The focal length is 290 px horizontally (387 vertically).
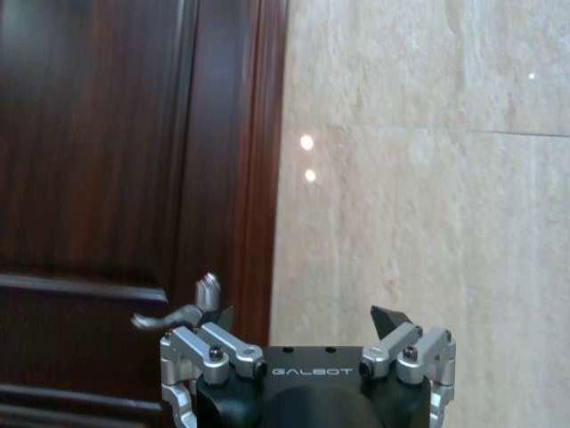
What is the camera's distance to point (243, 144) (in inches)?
15.75

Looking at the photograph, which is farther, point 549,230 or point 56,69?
point 56,69

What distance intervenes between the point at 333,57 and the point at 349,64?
0.026m

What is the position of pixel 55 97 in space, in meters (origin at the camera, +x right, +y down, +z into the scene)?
(-0.457, -0.179, 0.569)

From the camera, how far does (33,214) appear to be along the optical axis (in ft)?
1.817

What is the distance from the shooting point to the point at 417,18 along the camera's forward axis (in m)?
0.438

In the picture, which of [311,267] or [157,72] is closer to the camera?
[311,267]

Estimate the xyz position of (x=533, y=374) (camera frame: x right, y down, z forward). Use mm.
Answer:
(312, 148, 367)

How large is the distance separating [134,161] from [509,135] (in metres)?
0.612

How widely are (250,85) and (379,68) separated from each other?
195 millimetres

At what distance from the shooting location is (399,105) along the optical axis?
425 millimetres

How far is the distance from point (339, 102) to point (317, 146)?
6.1 cm

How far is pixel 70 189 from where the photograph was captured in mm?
549

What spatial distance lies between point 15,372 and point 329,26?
0.713 meters

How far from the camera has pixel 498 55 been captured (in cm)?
41.7

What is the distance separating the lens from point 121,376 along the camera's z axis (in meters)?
0.506

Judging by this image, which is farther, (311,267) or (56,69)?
(56,69)

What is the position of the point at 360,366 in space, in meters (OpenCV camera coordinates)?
(0.035, 0.053, 0.138)

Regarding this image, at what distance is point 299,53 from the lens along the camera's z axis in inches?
17.46

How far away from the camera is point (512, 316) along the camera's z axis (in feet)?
1.235
